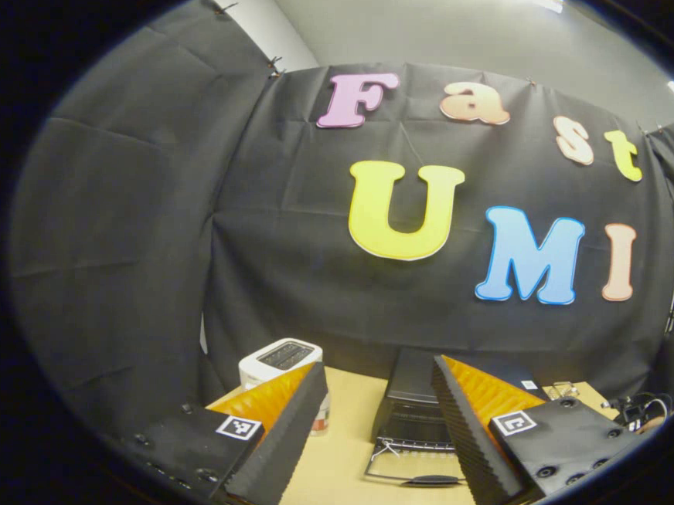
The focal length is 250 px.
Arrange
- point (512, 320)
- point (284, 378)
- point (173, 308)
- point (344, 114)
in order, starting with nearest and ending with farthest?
point (284, 378) → point (512, 320) → point (173, 308) → point (344, 114)

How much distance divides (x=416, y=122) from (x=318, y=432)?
1.046 m

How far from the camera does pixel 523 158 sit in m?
0.578

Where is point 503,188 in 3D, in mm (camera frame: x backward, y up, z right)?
(-609, 227, 502)

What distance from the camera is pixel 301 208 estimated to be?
0.800 metres

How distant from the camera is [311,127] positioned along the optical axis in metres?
0.829

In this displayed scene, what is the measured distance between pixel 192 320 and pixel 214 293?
0.152 m

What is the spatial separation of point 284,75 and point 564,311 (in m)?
1.604

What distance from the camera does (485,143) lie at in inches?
24.62

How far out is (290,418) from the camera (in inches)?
3.49

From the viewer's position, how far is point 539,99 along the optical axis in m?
0.528

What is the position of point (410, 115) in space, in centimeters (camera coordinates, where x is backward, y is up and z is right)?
(-71.9, 55.2, 24.0)

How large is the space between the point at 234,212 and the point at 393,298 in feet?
2.126

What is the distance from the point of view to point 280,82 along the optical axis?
0.895 metres

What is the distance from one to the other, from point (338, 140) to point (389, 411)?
89.7 cm

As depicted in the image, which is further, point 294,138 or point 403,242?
point 294,138

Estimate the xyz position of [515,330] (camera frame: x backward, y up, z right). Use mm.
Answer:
(-565, -270, 523)

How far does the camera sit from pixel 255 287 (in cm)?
84.3

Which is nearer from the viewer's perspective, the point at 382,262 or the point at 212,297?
the point at 382,262

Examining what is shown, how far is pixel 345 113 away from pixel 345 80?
233 millimetres

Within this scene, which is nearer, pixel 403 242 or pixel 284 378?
pixel 284 378

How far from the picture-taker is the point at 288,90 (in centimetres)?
87.9

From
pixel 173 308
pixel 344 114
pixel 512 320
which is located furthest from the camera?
pixel 344 114
